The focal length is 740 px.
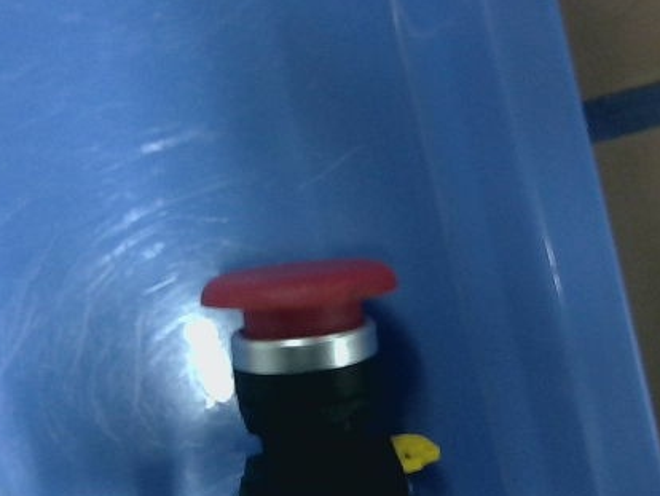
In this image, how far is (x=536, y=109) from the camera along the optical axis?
0.487 ft

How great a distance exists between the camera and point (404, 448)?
15.3 centimetres

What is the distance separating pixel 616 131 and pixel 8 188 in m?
0.13

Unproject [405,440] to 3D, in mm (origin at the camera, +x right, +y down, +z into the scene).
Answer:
(16, 41, 156)

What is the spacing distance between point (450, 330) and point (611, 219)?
4.5 centimetres

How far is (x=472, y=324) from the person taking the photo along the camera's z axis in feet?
0.53

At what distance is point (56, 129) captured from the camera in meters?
0.16

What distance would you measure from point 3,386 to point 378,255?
8.6 centimetres

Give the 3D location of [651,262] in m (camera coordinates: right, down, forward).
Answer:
(0.072, 0.003, 0.168)

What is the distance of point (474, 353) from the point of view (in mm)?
162

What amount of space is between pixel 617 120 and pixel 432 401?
0.07 m

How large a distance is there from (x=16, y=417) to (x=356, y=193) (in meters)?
0.09

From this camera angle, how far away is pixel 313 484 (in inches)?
5.43

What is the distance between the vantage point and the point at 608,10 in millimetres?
167

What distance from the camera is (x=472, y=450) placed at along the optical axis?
16.3 cm

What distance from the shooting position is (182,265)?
0.527 feet

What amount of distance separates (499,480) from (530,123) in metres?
0.08

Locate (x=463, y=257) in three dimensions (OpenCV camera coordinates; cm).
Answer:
(2.9, 0.2, 16.0)
